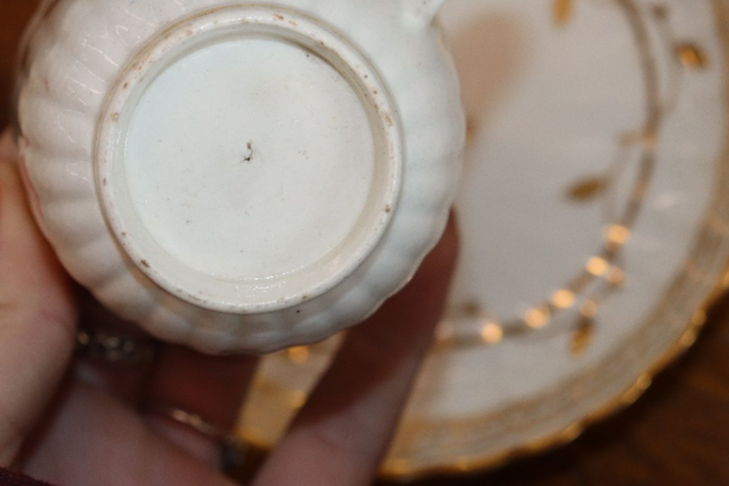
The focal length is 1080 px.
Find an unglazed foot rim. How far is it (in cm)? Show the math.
Pixel: (232, 153)
Edge pixels: (134, 263), (361, 58)
Span in the image = sqrt((361 - 134)**2 + (263 - 58)**2) = 306 px
True span ~ 4.9 cm
Distance = focal length * true span / span in the image = 1080 * 4.9 / 306 = 17.3 cm
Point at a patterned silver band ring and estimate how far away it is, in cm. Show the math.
Pixel: (116, 347)
Edge pixels: (76, 341), (157, 353)
Span in the image = sqrt((157 - 76)**2 + (353 - 341)**2) = 82 px
True span ~ 1.9 cm
Distance = focal length * true span / span in the image = 1080 * 1.9 / 82 = 25.0 cm
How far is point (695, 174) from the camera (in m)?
0.256
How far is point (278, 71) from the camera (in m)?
0.173
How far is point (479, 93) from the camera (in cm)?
26.3
